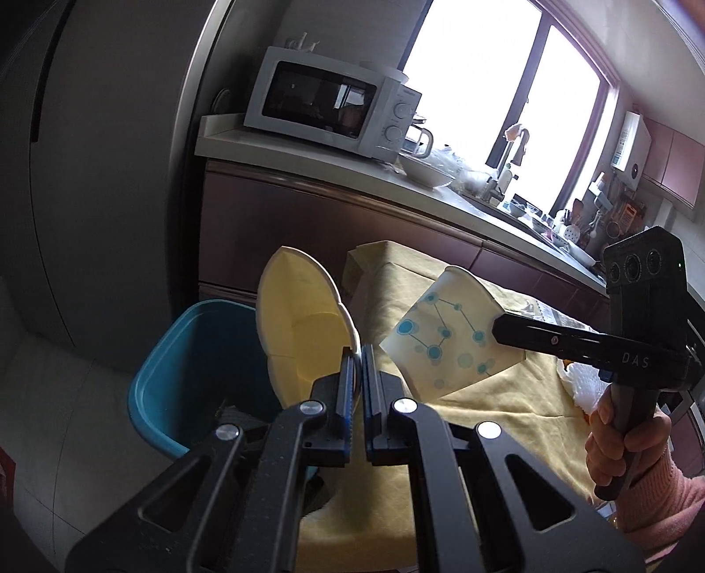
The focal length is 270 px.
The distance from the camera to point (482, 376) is 14.7 centimetres.
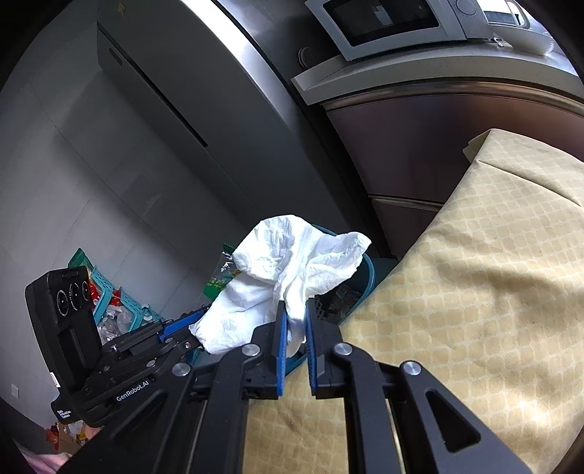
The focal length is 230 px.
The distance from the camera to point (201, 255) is 134.8 centimetres.
